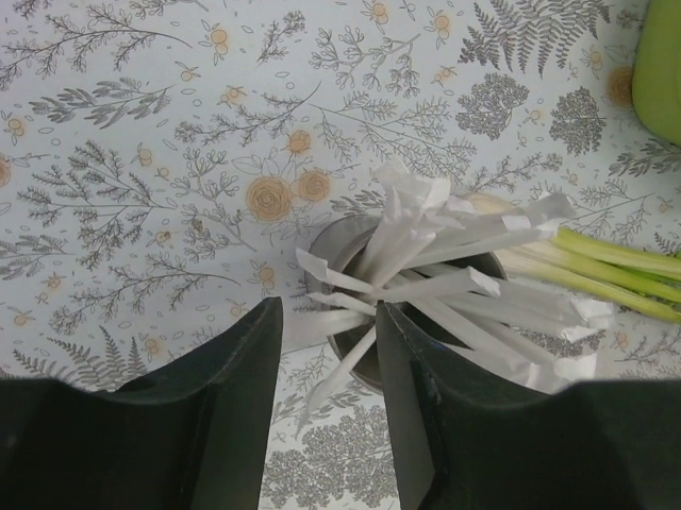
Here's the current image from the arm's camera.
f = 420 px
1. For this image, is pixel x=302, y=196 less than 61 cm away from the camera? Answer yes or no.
Yes
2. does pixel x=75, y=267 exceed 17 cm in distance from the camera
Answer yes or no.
Yes
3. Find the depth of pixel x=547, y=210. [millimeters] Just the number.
181
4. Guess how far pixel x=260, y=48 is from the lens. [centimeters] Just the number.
34.8
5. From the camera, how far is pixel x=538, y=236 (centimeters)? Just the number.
19.7
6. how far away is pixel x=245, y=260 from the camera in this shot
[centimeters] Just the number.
36.6
